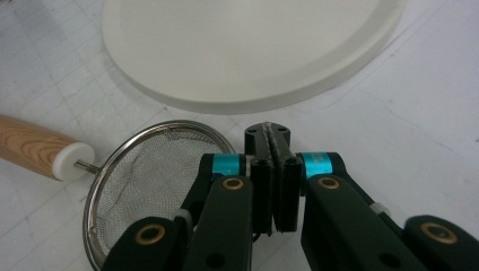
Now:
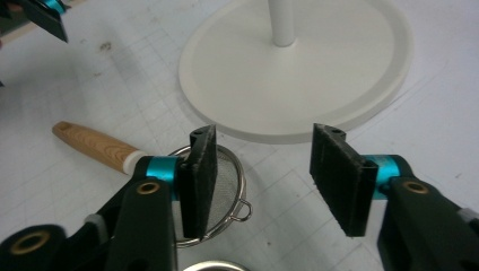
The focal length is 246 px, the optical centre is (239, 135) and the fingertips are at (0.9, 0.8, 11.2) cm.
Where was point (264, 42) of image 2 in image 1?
out of view
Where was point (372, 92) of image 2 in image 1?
[361, 32]
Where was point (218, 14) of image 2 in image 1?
out of view
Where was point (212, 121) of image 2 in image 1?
[152, 90]
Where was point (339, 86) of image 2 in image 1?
[317, 29]
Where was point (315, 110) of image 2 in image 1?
[287, 65]
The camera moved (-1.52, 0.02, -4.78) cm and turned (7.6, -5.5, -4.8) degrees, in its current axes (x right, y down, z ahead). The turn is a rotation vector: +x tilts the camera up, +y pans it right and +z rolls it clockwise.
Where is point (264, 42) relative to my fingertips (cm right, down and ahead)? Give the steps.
Match in image 1: out of view, so can't triangulate
Depth: about 23.2 cm
Right of the camera = (x - centre x) * depth / focal length = (264 - 239) * 23.2 / 246 = 2.4 cm
Down from the camera = (y - centre y) * depth / focal length = (42 - 135) * 23.2 / 246 = -8.8 cm
Offset = (right, down, depth) - fingertips = (2.4, -8.8, 23.2) - (0.9, 0.8, 11.2) = (1.5, -9.6, 12.0) cm
Would closing now pinch that exact spot? no
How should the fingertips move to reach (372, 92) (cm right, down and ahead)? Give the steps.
Match in image 1: (361, 32)
Lens distortion: small
With the camera's turn undone = (361, 32) rotated by (-7.6, 5.5, 4.8) degrees = (393, 75)
Disparity in x = 393 - 372 = 21 px
Pixels from centre = 393 - 239 = 154 px
Depth = (focal length * move right - pixels from centre * move ahead) / disparity = (246 * (-1.52) - 154 * (-4.78)) / 21 = (-373.92 - (-736.12)) / 21 = 362.2 / 21 = 17.2 cm
Right of the camera = (x - centre x) * depth / focal length = (372 - 239) * 17.2 / 246 = 9.3 cm
Down from the camera = (y - centre y) * depth / focal length = (92 - 135) * 17.2 / 246 = -3.0 cm
Offset = (right, down, depth) - fingertips = (9.3, -3.0, 17.2) - (0.9, 0.8, 11.2) = (8.4, -3.8, 6.0) cm
Would closing now pinch that exact spot? no
